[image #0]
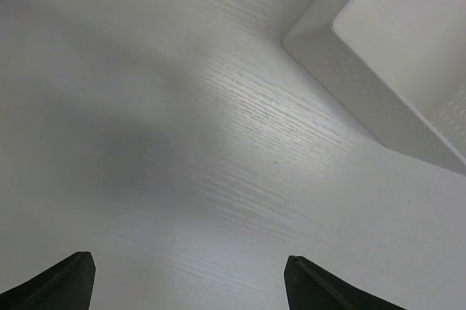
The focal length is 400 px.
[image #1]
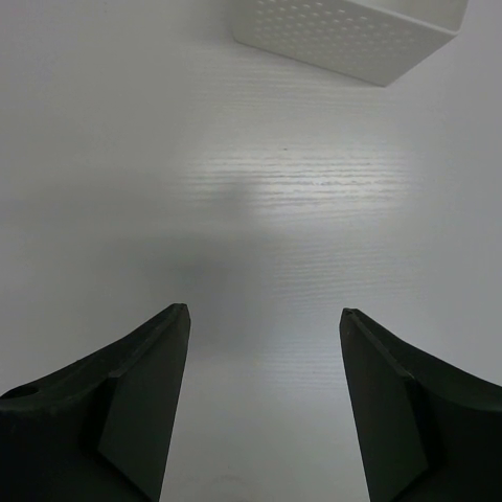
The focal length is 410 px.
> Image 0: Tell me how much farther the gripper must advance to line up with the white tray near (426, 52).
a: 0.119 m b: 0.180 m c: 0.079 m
b: 0.180 m
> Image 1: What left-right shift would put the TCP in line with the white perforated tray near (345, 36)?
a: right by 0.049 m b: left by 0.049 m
a: right by 0.049 m
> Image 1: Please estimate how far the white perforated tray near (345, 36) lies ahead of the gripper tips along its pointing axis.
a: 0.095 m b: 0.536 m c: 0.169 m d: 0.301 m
c: 0.169 m
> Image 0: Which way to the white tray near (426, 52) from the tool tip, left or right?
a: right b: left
a: right
